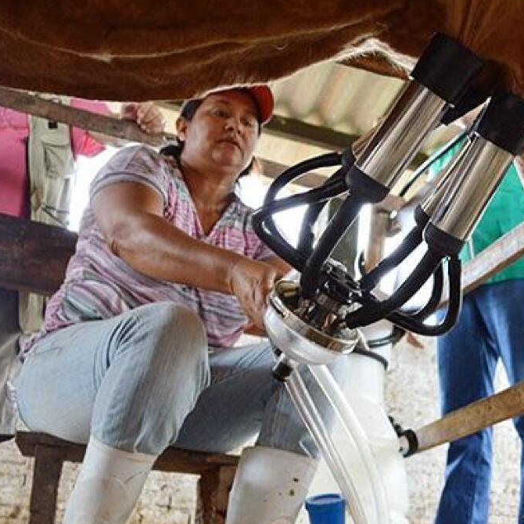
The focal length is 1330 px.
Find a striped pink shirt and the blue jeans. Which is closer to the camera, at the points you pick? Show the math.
Striped pink shirt: pixel (134, 288), depth ≈ 285.3 cm
Blue jeans: pixel (158, 387), depth ≈ 252.3 cm
Comparison: 252.3 < 285.3
Closer to the camera: blue jeans
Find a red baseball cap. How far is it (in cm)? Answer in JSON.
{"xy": [253, 92], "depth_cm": 316.7}
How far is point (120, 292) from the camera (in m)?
2.837
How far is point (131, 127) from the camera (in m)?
3.575
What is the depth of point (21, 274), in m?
3.131
